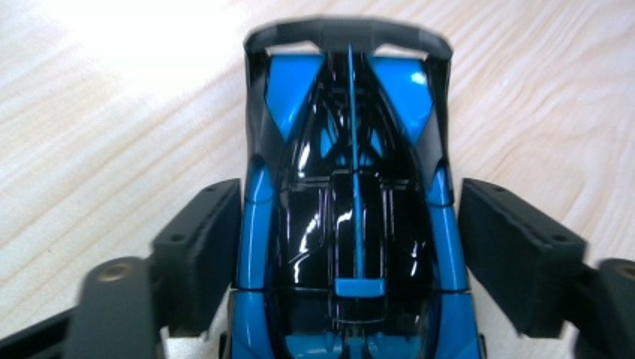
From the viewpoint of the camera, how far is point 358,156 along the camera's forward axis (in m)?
0.083

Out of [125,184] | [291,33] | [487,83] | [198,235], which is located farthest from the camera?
[487,83]

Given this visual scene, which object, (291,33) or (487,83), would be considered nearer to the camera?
(291,33)

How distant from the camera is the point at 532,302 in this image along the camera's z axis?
6.3cm

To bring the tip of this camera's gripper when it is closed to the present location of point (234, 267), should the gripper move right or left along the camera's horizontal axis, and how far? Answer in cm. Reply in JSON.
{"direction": "left", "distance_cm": 3.2}

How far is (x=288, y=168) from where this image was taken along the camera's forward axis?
0.083 m

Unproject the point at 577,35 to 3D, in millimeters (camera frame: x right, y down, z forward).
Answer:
(129, -71, 159)

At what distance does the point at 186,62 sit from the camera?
0.143 meters

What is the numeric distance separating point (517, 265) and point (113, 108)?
0.149 meters

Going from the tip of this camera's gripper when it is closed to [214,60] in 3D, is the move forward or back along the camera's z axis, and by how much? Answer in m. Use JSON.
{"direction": "forward", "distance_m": 0.031}

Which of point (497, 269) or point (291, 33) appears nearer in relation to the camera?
point (497, 269)

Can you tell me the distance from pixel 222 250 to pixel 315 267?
0.022m

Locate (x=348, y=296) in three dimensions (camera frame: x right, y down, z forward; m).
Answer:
(0.007, 0.026, 0.072)

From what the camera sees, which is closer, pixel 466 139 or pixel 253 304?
pixel 253 304

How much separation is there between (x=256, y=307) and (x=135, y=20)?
0.149m

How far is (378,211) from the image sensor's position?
7.8cm

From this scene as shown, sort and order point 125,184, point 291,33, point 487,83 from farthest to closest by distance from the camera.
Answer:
point 487,83 > point 125,184 > point 291,33

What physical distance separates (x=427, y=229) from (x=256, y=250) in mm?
42

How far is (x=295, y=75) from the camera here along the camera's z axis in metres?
0.091

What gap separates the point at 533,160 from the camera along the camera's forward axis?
0.130 meters

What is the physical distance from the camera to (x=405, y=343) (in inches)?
3.17

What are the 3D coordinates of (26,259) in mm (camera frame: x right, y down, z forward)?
(-97, 27, 107)

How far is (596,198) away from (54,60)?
0.758ft

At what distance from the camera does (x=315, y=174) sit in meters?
0.082

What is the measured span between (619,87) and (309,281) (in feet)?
0.560

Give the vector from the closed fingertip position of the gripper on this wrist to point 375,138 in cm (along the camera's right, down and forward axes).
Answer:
(0.5, -1.7, -2.7)

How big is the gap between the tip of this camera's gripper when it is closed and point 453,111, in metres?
0.065
